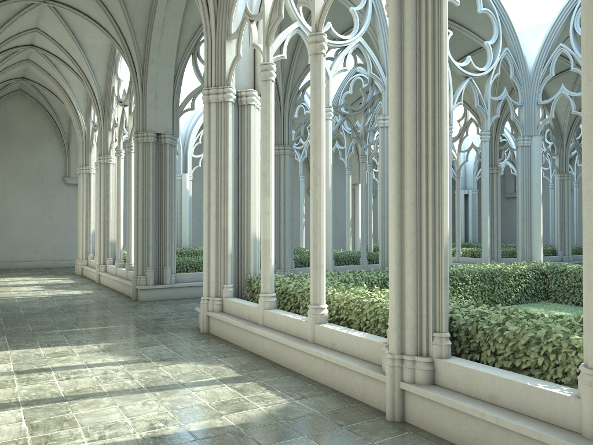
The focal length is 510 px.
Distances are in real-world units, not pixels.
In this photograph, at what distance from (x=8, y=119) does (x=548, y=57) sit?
20920 millimetres

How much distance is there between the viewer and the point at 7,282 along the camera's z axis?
16.6 m

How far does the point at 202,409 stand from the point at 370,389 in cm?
162

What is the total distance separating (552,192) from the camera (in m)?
26.4

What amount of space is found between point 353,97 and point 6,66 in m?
12.7

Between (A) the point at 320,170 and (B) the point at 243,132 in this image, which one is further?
(B) the point at 243,132

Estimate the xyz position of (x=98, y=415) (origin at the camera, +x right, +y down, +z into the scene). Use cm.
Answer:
(-182, 177, 472)

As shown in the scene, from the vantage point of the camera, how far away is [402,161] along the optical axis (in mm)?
4640

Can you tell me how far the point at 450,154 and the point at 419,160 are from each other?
7427 mm

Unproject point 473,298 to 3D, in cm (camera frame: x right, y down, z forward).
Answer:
(361, 154, 1049)

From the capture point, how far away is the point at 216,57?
854cm

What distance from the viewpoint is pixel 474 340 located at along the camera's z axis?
4.62 m

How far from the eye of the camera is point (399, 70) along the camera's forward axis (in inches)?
183

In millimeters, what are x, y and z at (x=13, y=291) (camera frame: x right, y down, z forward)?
(-7772, 1901, 14108)

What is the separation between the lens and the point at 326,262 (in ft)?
32.2

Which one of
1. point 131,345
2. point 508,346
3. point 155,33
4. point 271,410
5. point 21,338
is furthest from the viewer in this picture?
point 155,33

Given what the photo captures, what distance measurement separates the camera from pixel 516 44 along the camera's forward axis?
501 inches

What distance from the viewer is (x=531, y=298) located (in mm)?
11514

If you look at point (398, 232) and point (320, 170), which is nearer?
point (398, 232)

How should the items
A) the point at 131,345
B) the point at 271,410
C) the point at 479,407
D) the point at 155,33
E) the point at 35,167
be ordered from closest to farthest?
the point at 479,407 < the point at 271,410 < the point at 131,345 < the point at 155,33 < the point at 35,167

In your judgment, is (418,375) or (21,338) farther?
(21,338)

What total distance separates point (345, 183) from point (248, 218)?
23.4 metres

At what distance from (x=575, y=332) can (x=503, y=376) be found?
90cm
